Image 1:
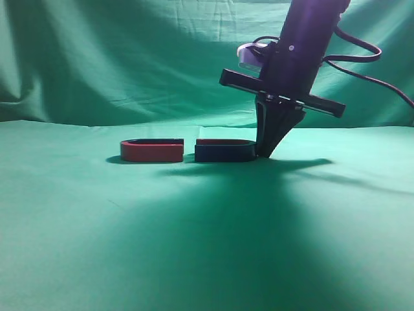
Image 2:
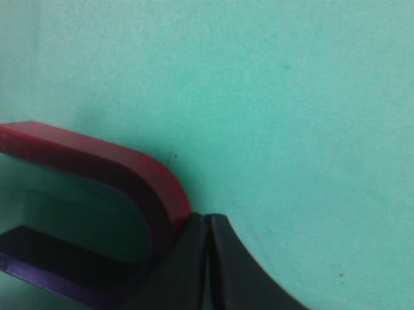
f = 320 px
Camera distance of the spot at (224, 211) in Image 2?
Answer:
Its depth is about 4.8 inches.
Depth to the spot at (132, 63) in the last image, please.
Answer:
Close to 4.9 inches.
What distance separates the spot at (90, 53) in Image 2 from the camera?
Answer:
The camera is 5.0 inches from the spot at (90, 53) in Image 2.
